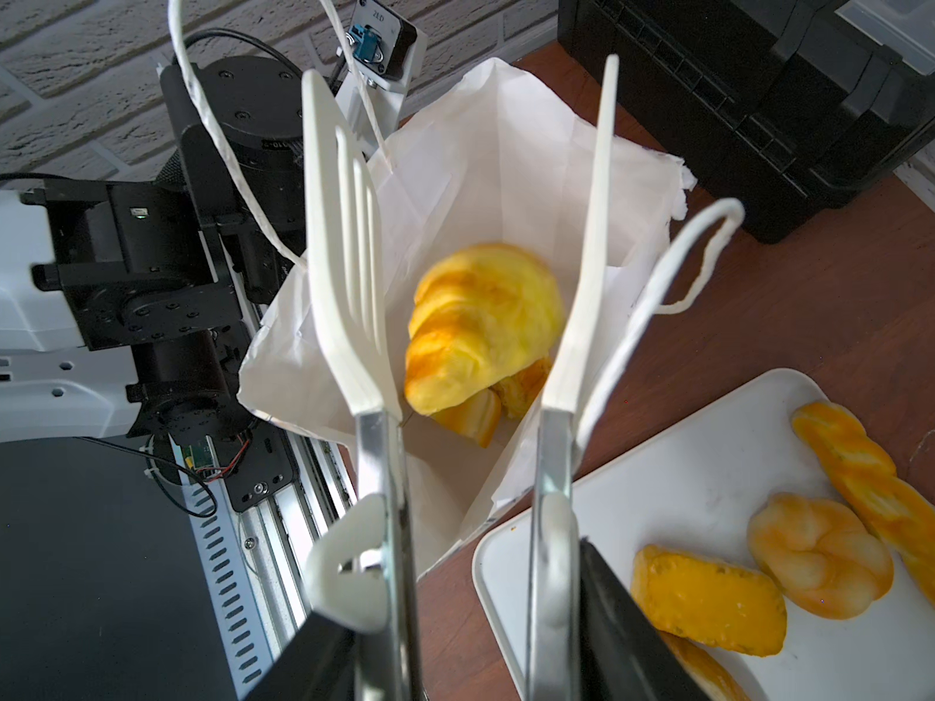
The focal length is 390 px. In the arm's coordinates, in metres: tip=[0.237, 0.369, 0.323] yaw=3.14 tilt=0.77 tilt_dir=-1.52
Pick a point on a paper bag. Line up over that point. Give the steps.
Paper bag: pixel (512, 152)
Going straight down, the gripper lands at: (495, 501)
Gap right in the image ≈ 0.015 m
Gap up in the image ≈ 0.191 m
Image right, in the arm's axes = (cos(yaw), sin(yaw)) = (cos(3.14), sin(3.14)) = (-1.000, 0.002)
Image up, in the arm's axes = (-sin(yaw), cos(yaw)) = (-0.002, -1.000)
Move = gap right × image right + gap up × image up = 0.015 × (-1.000, 0.002) + 0.191 × (-0.002, -1.000) = (-0.015, -0.191) m
Target = tip + move = (0.237, 0.369) + (-0.015, -0.191) = (0.222, 0.178) m
Length of the move = √((-0.015)² + (-0.191)²) = 0.192 m
Already lined up (within 0.02 m)? 0.192 ≥ 0.02, so no
